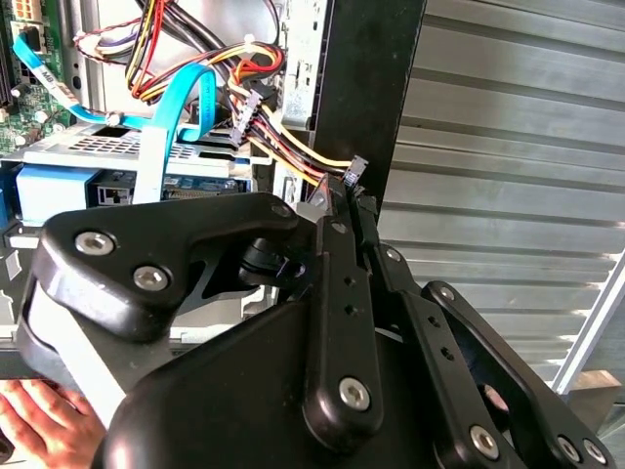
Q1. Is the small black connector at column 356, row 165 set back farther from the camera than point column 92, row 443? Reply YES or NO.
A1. NO

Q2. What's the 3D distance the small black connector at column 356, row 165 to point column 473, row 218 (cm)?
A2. Looks like 29.2 centimeters.

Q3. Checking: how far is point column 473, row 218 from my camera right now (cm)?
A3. Estimated at 40.4 centimeters.

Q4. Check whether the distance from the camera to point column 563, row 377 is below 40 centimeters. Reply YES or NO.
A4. NO

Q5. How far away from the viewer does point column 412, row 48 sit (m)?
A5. Depth: 0.152 meters.

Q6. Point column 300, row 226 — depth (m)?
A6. 0.119 meters, roughly.

